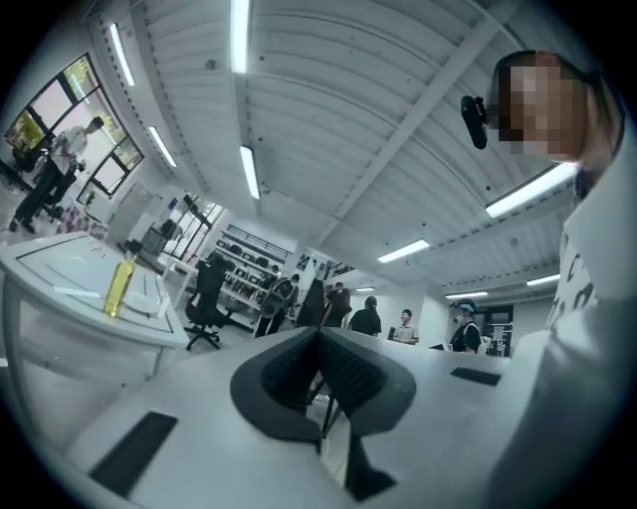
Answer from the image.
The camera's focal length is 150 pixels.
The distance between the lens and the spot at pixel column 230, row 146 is 215.3 centimeters.
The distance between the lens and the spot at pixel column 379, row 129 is 130.8 centimeters.
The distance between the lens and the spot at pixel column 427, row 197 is 180.5 centimeters.
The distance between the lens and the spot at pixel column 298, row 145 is 186.9 centimeters.
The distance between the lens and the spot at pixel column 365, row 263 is 457.0 centimeters.
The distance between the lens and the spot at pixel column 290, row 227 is 435.8 centimeters.
